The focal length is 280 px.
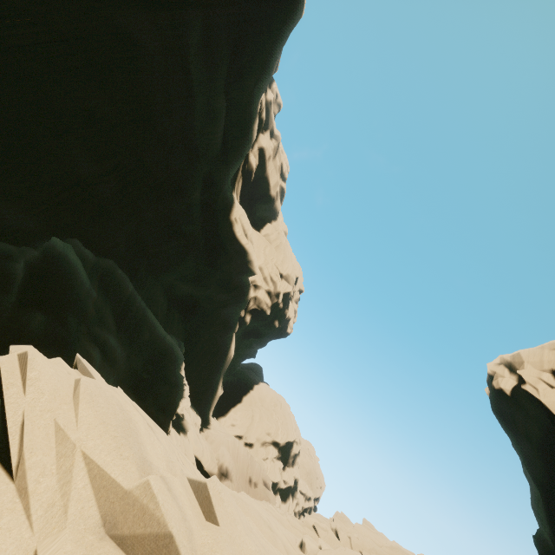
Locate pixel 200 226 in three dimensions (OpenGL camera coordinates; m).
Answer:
(-6.43, 4.25, -23.27)

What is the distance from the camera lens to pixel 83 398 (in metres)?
2.87

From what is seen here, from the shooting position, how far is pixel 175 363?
20.3 metres

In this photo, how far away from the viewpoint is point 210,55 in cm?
1502

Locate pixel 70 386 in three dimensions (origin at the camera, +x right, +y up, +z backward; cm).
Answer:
(-232, -122, -312)

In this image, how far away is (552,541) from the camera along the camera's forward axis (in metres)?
14.9

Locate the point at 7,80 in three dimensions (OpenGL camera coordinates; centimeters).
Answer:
(-1036, 756, -1064)

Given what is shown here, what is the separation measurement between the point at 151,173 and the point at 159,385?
13762mm

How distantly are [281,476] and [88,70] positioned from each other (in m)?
50.7

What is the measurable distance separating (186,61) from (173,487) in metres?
19.1

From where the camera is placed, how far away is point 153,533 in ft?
6.57

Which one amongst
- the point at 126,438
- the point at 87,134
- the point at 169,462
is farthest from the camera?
the point at 87,134

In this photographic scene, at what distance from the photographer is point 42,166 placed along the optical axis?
493 inches

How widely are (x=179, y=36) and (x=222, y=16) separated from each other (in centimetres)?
239

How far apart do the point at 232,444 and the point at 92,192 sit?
26799 millimetres

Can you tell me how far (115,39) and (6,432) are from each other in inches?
676

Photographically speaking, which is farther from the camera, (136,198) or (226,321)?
(226,321)

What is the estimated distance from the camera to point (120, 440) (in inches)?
101

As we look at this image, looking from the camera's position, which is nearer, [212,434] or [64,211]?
[64,211]

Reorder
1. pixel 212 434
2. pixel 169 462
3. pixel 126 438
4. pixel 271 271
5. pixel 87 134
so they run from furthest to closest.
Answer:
pixel 271 271
pixel 212 434
pixel 87 134
pixel 169 462
pixel 126 438

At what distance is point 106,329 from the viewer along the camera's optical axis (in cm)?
1381

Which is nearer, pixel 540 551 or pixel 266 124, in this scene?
pixel 540 551

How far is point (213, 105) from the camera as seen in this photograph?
17203 mm
